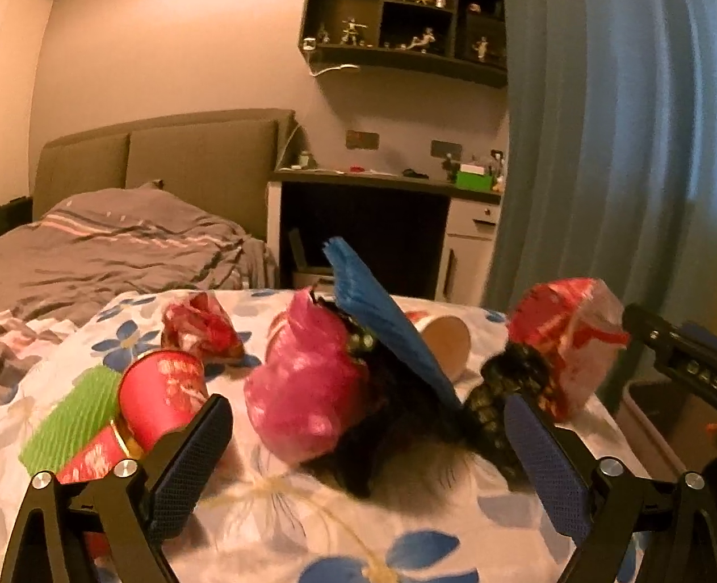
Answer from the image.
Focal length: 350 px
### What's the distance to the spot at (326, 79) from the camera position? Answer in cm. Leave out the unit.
159.8

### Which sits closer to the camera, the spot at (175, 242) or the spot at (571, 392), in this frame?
spot at (571, 392)

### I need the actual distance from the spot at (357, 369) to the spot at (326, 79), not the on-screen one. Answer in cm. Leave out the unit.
182.9

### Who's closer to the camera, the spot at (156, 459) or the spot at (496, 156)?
spot at (156, 459)

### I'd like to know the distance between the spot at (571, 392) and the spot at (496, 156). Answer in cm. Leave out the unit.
157.4

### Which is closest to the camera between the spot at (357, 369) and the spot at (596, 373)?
spot at (357, 369)

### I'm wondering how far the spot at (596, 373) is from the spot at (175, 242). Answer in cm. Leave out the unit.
137.6

